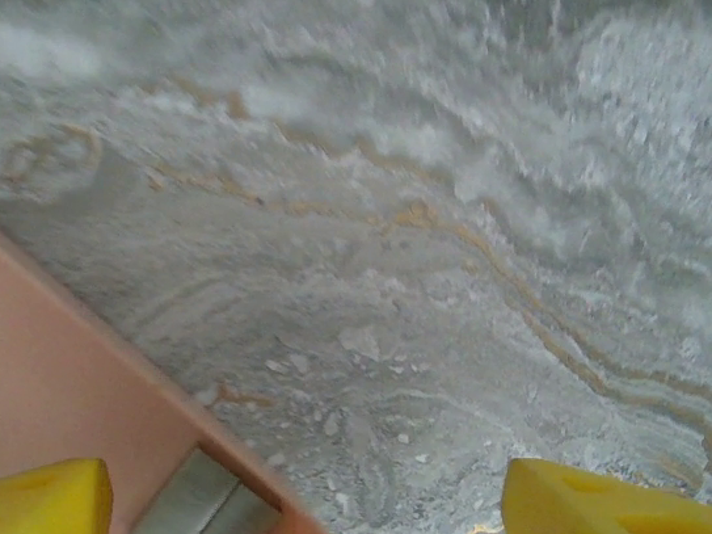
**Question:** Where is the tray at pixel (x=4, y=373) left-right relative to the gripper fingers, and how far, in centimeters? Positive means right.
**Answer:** -6.8

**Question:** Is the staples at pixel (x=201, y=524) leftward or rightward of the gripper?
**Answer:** left

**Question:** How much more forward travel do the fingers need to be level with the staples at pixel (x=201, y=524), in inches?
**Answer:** 0.6

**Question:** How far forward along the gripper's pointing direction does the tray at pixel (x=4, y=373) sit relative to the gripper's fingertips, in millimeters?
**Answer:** 27

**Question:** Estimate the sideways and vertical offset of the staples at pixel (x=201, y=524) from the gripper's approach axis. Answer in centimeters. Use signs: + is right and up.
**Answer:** -2.4, -2.8

